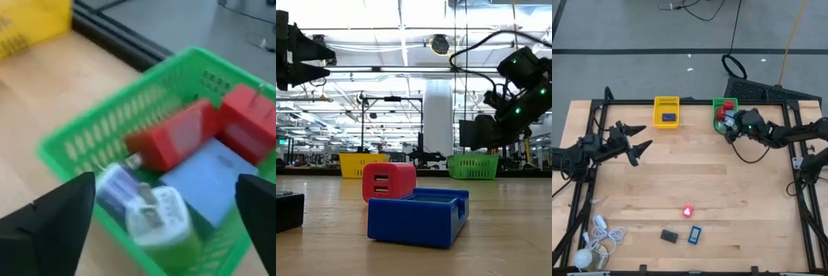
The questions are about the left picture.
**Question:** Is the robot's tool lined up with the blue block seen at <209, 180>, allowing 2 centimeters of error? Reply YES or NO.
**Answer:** NO

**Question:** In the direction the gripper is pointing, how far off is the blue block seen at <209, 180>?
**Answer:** Something like 1.5 inches.

